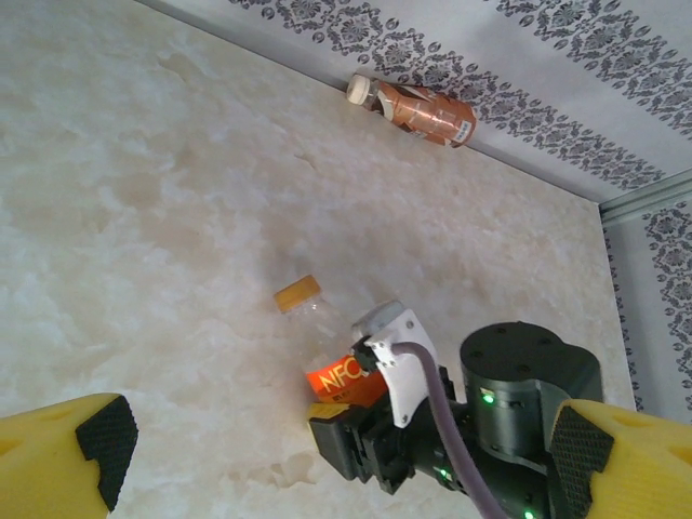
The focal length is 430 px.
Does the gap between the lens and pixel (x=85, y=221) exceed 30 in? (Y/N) N
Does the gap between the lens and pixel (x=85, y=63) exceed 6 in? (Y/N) Y
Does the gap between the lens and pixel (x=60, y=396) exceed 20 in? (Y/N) N
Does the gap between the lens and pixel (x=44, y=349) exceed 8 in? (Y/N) Y
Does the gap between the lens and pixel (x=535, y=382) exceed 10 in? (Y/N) N
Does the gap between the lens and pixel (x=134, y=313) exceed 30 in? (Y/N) N
